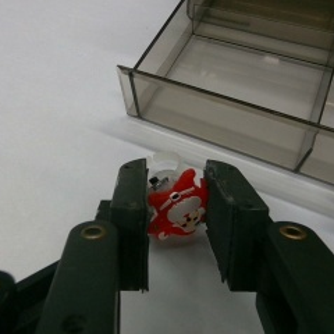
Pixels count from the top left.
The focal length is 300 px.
**Question:** More than 0.4 m between the camera and the drawer at 245,89?
**Answer:** No.

**Question:** Judging from the image, how far is the drawer at 245,89 from the surface at 281,76? Reply in plain English.
**Answer:** Straight line: 0.021 m.

**Question:** the surface at 198,269 further than 0.2 m from cam
**Answer:** No.

